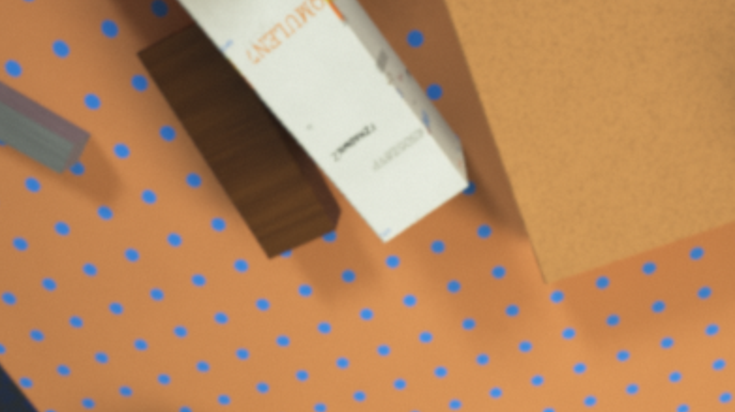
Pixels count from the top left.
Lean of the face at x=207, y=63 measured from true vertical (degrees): 90 deg
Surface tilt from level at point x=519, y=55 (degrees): 0 deg
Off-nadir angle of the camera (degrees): 23 deg
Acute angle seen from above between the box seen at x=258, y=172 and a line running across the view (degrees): 63 deg
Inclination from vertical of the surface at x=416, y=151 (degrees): 90 deg
